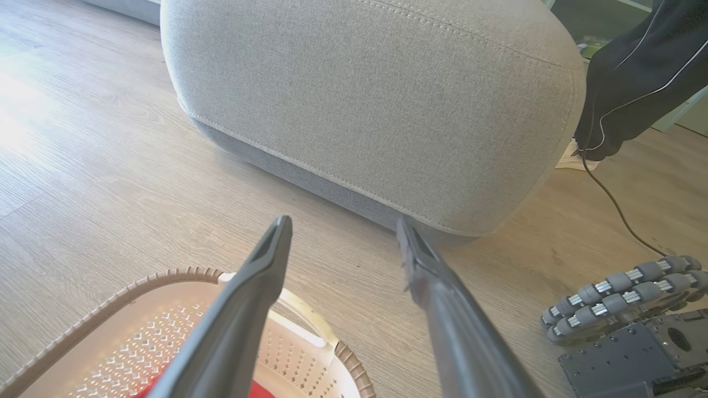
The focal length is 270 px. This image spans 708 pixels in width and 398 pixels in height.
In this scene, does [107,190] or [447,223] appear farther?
[107,190]

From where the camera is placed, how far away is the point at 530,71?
254 mm

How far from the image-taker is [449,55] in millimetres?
263

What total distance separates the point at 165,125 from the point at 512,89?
0.665m

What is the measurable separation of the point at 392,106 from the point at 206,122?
32.2 centimetres

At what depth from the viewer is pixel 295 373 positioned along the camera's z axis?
10.11 inches

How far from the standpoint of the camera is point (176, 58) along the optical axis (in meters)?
0.388

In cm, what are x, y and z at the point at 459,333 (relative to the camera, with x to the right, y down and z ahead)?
(2.5, 3.4, 6.3)

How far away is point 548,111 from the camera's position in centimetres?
26.5

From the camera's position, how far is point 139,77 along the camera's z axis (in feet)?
2.335

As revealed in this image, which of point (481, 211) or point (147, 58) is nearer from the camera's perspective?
point (481, 211)

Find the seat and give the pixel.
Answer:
[376, 99]

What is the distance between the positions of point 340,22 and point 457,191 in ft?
0.763

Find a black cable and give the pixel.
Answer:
(615, 204)

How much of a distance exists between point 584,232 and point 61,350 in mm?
885

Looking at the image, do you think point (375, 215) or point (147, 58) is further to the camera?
point (147, 58)

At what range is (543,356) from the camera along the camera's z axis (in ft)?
1.294

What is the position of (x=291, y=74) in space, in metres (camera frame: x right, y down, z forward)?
(-0.073, -0.143, 0.331)

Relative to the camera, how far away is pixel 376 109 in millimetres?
312
